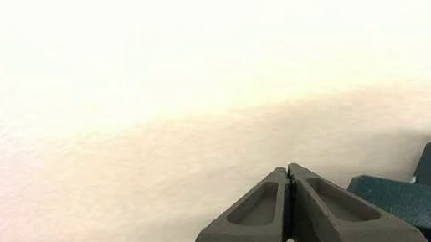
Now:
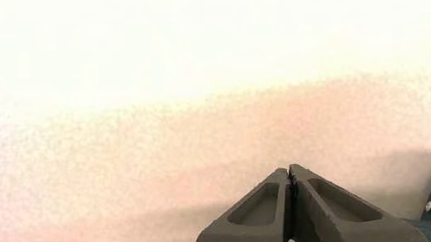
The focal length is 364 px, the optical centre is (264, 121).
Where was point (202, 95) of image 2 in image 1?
[203, 104]
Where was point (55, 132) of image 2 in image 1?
[61, 146]
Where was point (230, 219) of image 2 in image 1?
on the gripper
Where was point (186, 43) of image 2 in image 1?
[185, 54]
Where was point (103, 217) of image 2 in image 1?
[108, 227]
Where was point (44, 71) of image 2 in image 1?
[50, 87]
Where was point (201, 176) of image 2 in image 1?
[203, 183]
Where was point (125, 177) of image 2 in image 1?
[129, 187]
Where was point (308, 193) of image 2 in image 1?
on the gripper
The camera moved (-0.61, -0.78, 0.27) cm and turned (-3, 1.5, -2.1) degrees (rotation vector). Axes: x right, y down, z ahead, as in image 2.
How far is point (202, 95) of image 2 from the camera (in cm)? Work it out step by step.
In image 1: (203, 104)
Lens distortion: small
With the camera's turn undone = (203, 104) rotated by (3, -1.5, 2.1) degrees = (194, 82)
Parallax in y = 82 - 95 = -13 px
Pixels from centre = 82 - 121 = -39 px
Depth = (focal length · move down - pixels from centre · move ahead) / parallax = (364 · (-0.78) - (-39) · 0.27) / (-13) = (-283.92 - (-10.53)) / (-13) = -273.39 / (-13) = 21.0 cm
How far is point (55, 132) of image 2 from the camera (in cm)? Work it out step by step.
In image 1: (61, 146)
Lens distortion: small
With the camera's turn undone = (61, 146) rotated by (3, -1.5, 2.1) degrees = (48, 119)
Parallax in y = 119 - 132 = -13 px
Pixels from centre = 119 - 121 = -2 px
Depth = (focal length · move down - pixels from centre · move ahead) / parallax = (364 · (-0.78) - (-2) · 0.27) / (-13) = (-283.92 - (-0.54)) / (-13) = -283.38 / (-13) = 21.8 cm
